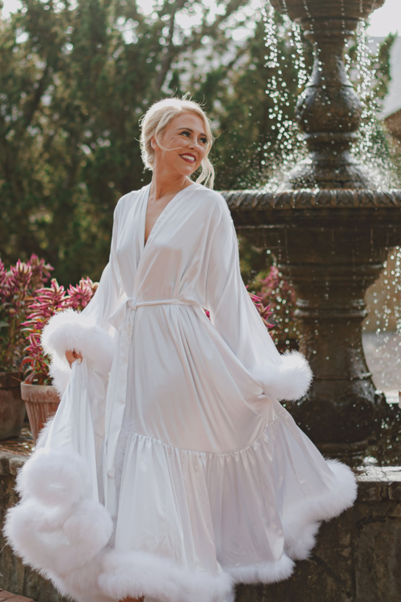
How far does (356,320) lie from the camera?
18.4 feet

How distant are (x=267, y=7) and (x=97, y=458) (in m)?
6.75

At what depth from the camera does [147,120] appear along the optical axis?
3960mm

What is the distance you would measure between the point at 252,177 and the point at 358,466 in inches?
198

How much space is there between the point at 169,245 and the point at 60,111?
6.41 m

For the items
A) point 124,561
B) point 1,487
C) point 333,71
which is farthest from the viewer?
point 333,71

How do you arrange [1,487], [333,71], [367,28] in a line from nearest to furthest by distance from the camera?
1. [1,487]
2. [333,71]
3. [367,28]

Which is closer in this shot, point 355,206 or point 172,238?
point 172,238

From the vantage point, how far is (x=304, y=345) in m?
5.66

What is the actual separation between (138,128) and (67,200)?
2.96 feet

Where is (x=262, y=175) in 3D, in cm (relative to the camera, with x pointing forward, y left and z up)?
(973, -56, 113)

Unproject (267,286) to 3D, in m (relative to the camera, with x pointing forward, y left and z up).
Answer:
(7.90, -0.49, 0.10)

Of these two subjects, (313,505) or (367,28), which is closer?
(313,505)

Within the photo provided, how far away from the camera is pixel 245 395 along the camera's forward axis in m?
3.83

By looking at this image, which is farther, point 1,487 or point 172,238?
point 1,487

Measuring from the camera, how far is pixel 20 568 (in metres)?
4.62

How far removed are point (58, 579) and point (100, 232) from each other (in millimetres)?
6026

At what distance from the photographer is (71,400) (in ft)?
12.7

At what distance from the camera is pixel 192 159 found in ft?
12.8

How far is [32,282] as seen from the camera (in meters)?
5.74

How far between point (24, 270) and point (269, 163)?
458 centimetres

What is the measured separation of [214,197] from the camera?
3.83 meters

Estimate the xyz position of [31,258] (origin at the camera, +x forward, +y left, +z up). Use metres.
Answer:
(6.07, 0.94, 0.24)
